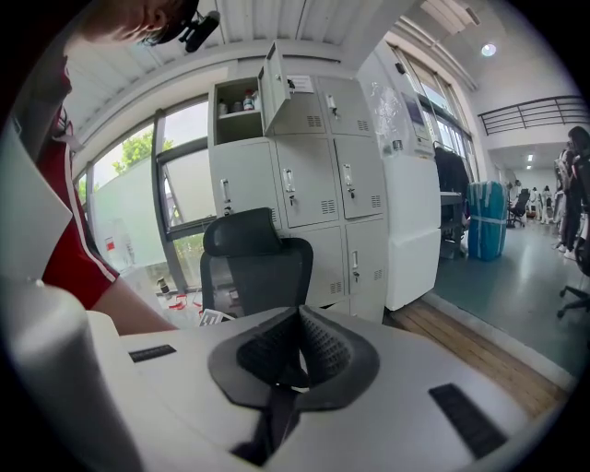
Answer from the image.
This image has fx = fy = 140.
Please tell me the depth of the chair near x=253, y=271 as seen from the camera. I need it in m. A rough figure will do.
0.54m
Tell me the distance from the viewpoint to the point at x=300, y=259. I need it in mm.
495mm
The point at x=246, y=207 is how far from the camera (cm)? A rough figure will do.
62cm
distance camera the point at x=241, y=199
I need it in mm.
608mm
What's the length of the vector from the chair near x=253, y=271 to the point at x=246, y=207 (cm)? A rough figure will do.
29cm
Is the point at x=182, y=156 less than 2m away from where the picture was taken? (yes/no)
Yes
